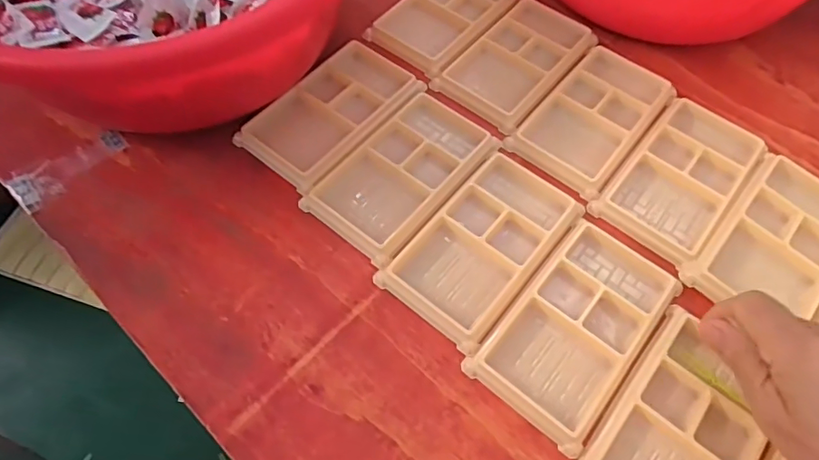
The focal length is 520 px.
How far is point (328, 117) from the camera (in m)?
0.401
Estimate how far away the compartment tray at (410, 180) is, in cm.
38.0
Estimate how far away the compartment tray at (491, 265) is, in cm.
35.5
